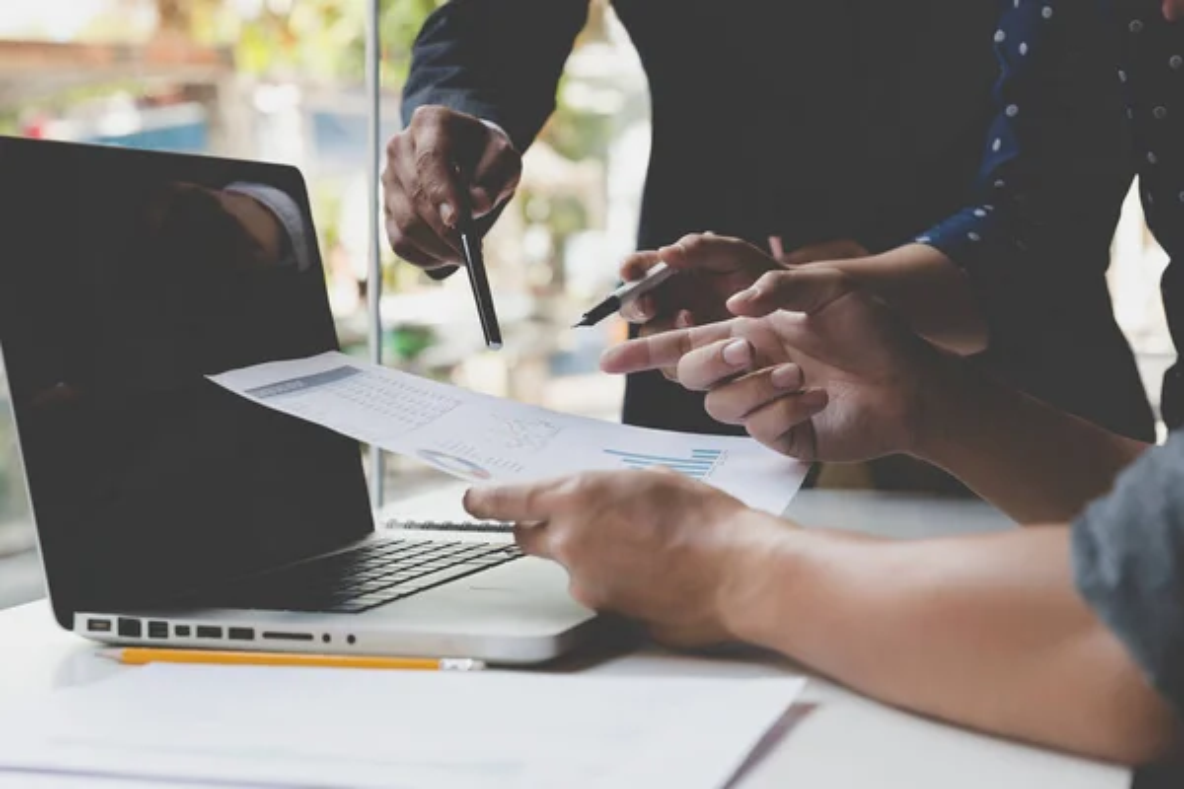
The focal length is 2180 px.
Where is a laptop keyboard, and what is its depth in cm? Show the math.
Location: (370, 574)
Edges: (229, 602), (519, 551)
Size in the image = sqrt((519 - 229)^2 + (602 - 551)^2) = 294 px
Real size: about 16.0 cm
Depth = focal length * real size / size in the image = 2180 * 16.0 / 294 = 118.6 cm
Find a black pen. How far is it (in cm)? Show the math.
Location: (478, 279)
Edges: (464, 206), (496, 350)
Size in the image = sqrt((496 - 464)^2 + (350 - 206)^2) = 148 px
Real size: about 9.0 cm
Depth = focal length * real size / size in the image = 2180 * 9.0 / 148 = 132.6 cm
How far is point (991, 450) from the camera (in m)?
1.264
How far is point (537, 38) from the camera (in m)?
1.669
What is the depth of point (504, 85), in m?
1.618
